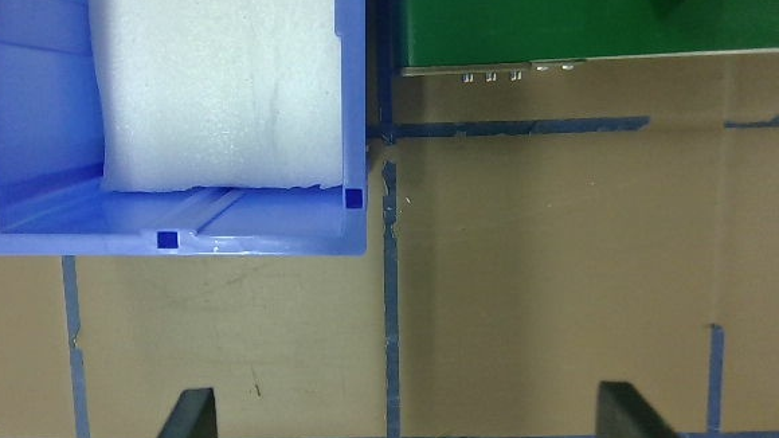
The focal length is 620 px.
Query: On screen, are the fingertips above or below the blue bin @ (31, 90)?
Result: below
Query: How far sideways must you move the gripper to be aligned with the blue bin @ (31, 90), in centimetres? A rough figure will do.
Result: left: 20 centimetres
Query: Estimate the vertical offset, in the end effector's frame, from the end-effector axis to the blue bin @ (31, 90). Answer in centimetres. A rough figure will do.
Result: up: 8 centimetres
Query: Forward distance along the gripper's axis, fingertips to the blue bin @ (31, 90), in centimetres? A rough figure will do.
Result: about 20 centimetres
